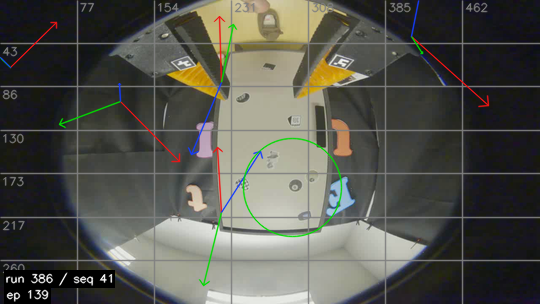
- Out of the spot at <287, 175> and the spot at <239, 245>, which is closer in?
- the spot at <287, 175>
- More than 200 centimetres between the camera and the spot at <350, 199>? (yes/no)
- no
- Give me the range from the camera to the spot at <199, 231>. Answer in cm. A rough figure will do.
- 109 centimetres
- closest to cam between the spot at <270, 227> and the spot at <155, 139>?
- the spot at <270, 227>
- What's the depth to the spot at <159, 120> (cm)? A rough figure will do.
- 79 centimetres
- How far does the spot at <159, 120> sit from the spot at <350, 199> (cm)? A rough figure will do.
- 167 centimetres
